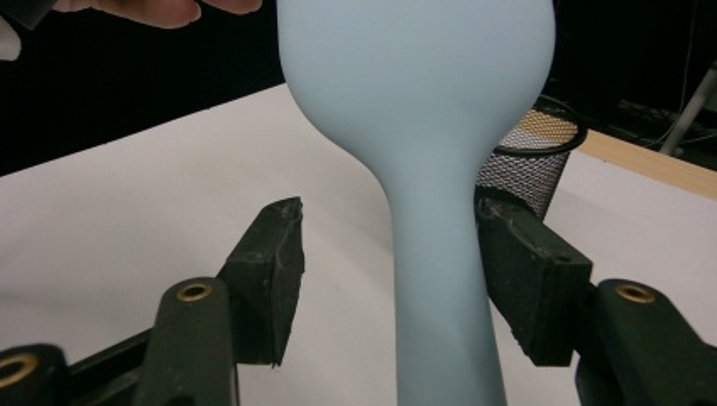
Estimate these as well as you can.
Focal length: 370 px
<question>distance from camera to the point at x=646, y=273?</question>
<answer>~26.1 centimeters</answer>
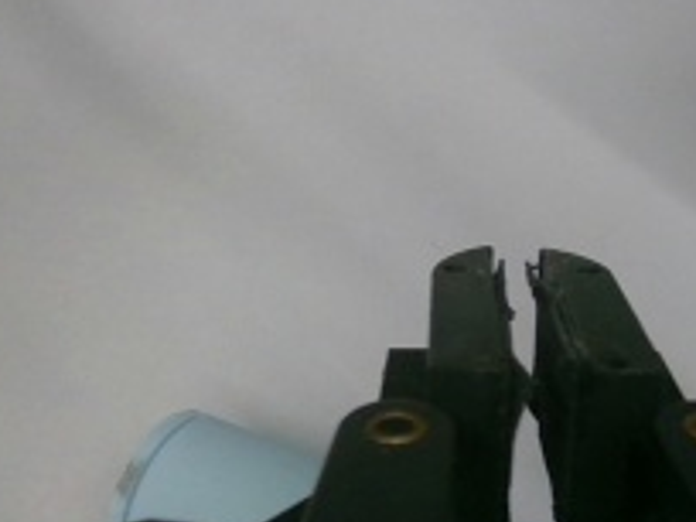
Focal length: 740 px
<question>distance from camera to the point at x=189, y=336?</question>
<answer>~16.7 centimeters</answer>
